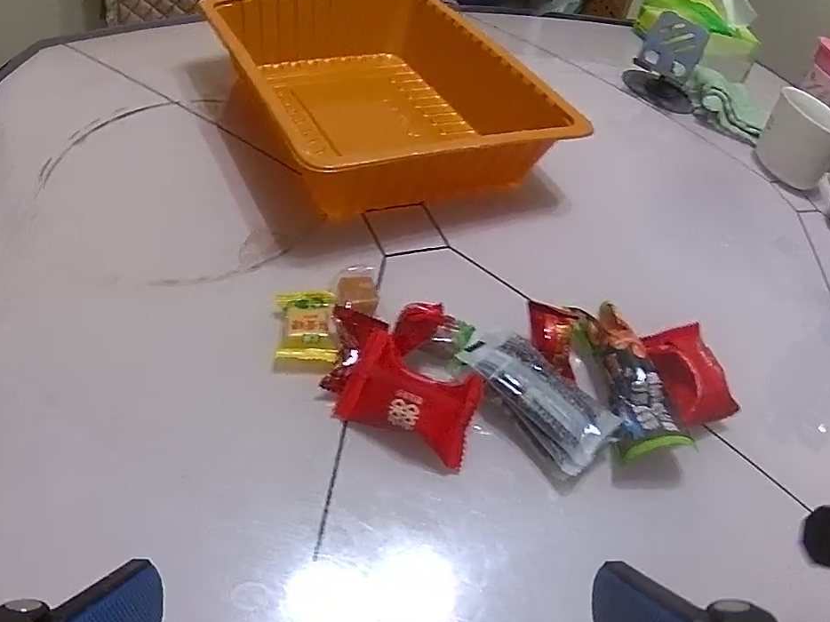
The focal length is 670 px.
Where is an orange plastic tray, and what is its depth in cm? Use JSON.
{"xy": [387, 98], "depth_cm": 52.1}
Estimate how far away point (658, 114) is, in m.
0.60
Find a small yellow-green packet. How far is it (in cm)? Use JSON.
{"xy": [307, 334], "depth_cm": 35.1}
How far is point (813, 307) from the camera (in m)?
0.47
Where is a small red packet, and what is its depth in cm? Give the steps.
Position in the image: (382, 394)
Opposite edges: (353, 370), (469, 423)
Span in pixels = sqrt((469 - 353)**2 + (423 - 370)**2) = 128 px
Physical span ~ 6.3 cm
Depth = focal length * physical span / span in pixels = 670 * 6.3 / 128 = 33.0 cm
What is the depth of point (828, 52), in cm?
53.0
